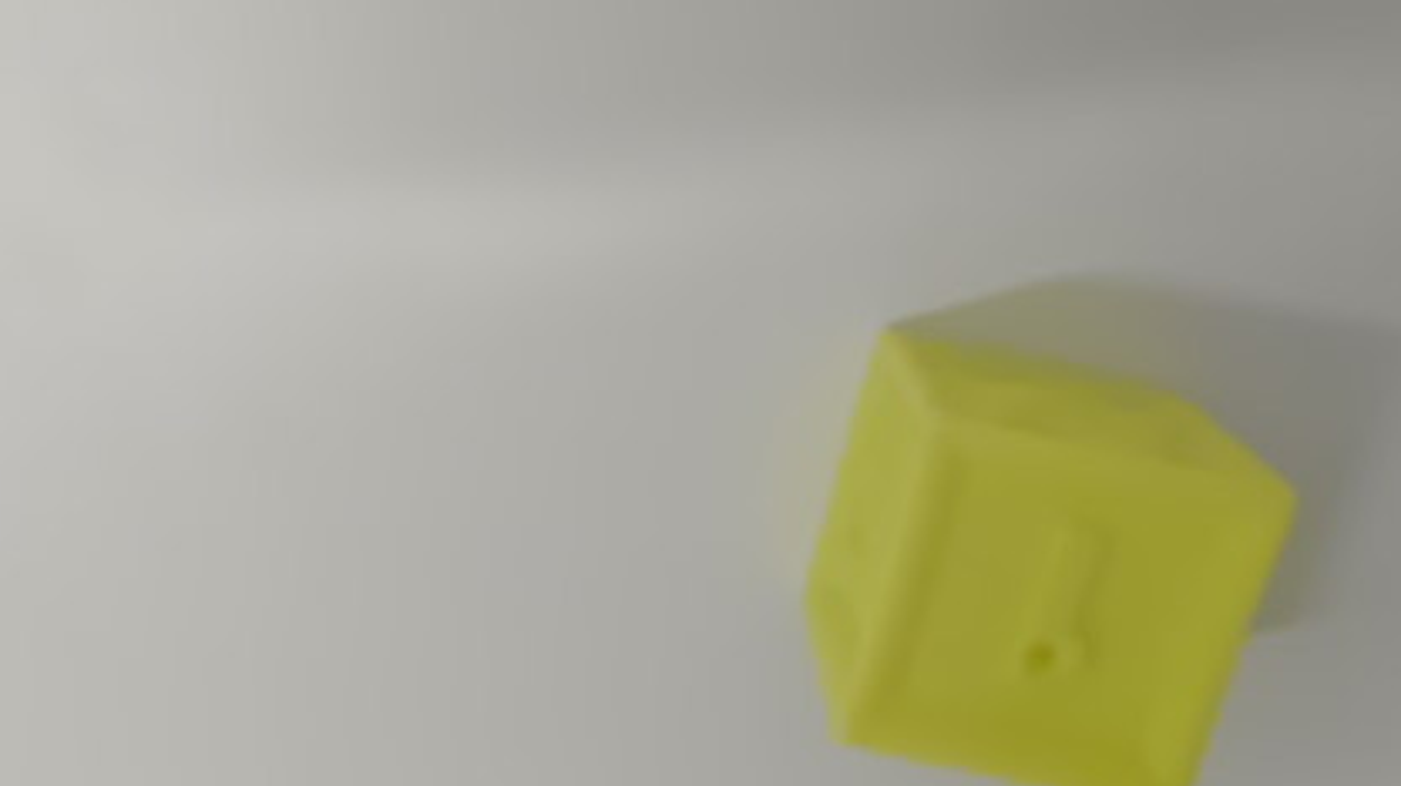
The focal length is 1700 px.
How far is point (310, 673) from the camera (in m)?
0.31
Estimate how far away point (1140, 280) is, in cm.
28.8
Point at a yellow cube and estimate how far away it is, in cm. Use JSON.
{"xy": [1049, 535], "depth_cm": 24.6}
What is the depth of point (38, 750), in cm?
31.3
